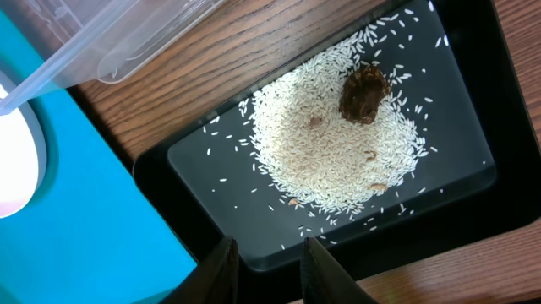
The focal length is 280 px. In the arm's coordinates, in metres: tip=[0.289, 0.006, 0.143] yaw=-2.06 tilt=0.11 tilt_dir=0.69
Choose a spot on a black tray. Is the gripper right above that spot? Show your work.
Black tray: pixel (476, 214)
Spot straight below the gripper: (287, 128)
Offset right in the picture ≈ 0.156 m
Offset up in the picture ≈ -0.062 m
Picture right, in the arm's axes = (cos(yaw), sin(yaw)) = (cos(-2.06), sin(-2.06)) = (-0.470, -0.883)
Picture up, in the arm's axes = (-sin(yaw), cos(yaw)) = (0.883, -0.470)
Move = offset right · picture right + offset up · picture up = 0.156 · (-0.470, -0.883) + (-0.062) · (0.883, -0.470) = (-0.128, -0.109) m
New position = tip + move = (0.289, 0.006) + (-0.128, -0.109) = (0.161, -0.103) m
Distance to move = √((-0.128)² + (-0.109)²) = 0.168 m
Lined up (within 0.02 m)? 0.168 ≥ 0.02, so no
